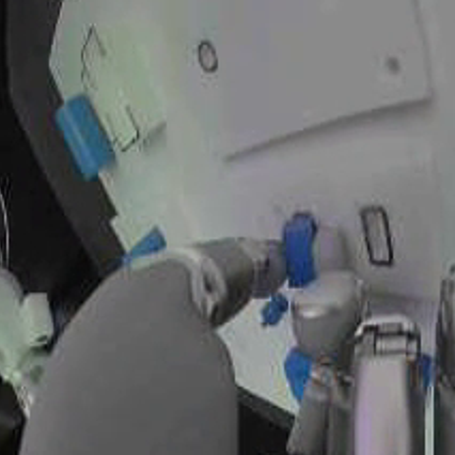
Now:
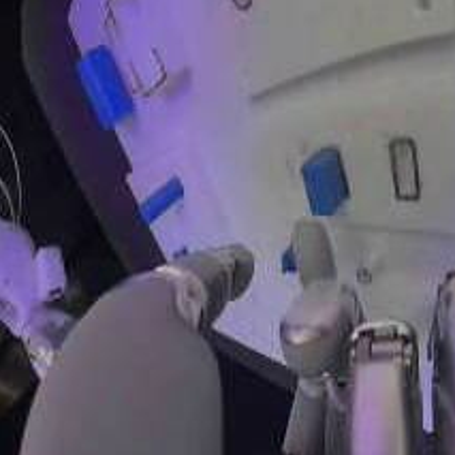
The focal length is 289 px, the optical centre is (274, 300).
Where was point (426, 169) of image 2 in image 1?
[398, 236]
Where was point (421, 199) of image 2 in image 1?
[395, 264]
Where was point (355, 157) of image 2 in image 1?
[328, 222]
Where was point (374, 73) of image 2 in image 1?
[344, 138]
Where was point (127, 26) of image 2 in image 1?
[101, 82]
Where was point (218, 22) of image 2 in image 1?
[188, 83]
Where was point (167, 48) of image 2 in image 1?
[141, 106]
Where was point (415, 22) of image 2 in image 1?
[383, 88]
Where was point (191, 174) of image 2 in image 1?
[171, 227]
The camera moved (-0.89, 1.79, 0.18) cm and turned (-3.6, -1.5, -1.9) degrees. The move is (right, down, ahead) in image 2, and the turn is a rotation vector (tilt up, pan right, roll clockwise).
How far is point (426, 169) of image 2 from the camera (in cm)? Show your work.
Match in image 1: (398, 236)
Lens distortion: too large to triangulate
Depth by eye: about 10.8 cm
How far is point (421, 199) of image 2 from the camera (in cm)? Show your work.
Match in image 1: (395, 264)
Lens distortion: too large to triangulate
Depth by eye: about 11.7 cm
